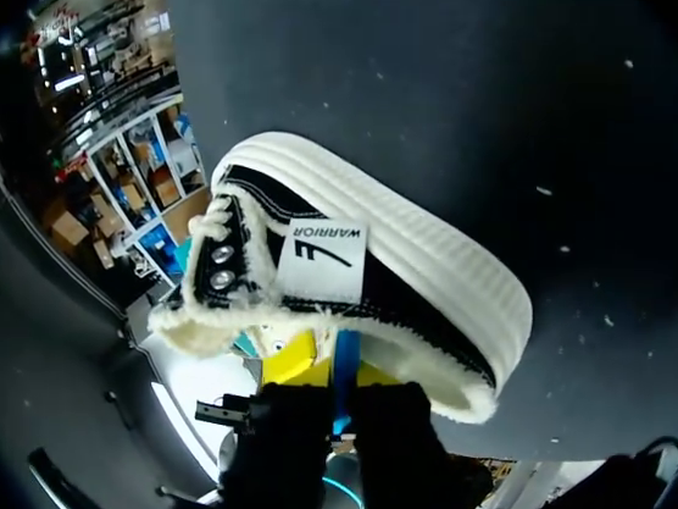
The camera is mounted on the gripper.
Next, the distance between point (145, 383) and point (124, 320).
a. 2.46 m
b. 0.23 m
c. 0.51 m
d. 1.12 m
d
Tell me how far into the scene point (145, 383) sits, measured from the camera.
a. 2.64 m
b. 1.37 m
a
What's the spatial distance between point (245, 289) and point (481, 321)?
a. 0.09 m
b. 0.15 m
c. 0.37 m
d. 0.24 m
a
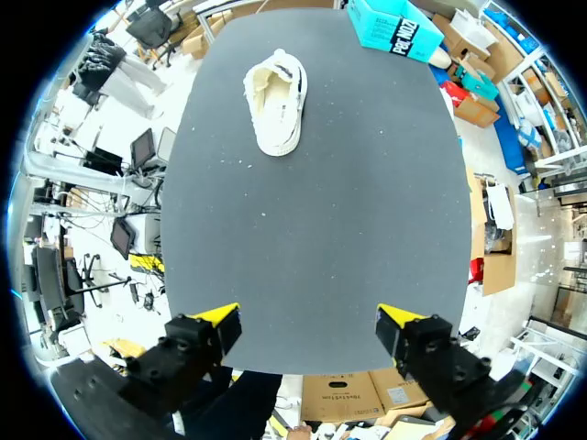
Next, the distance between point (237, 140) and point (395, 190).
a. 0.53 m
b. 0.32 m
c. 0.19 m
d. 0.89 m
b
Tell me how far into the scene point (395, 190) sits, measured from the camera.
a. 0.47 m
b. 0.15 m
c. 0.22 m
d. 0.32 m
d
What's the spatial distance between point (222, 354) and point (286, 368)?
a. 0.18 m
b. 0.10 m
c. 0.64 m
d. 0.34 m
d
